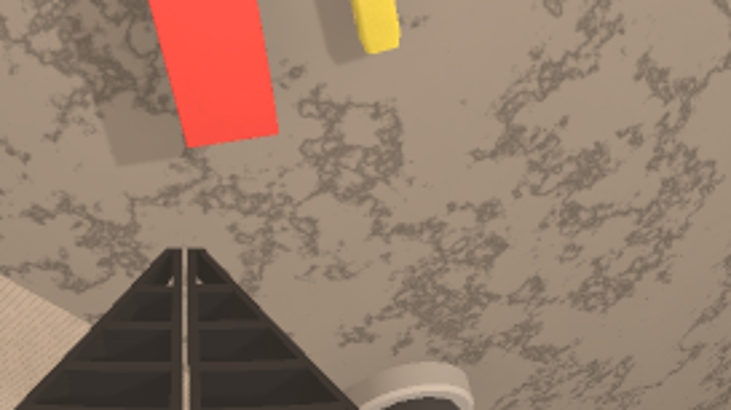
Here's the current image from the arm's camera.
Answer this for the image: the point at (477,28) closer to the camera than the block at (210,28)? (Y/N)

N

Answer this for the image: the point at (480,71) closer to the camera than the point at (346,363)? (Y/N)

Y

Answer this for the image: the point at (381,140) closer to the camera than the point at (194,84)? (Y/N)

N

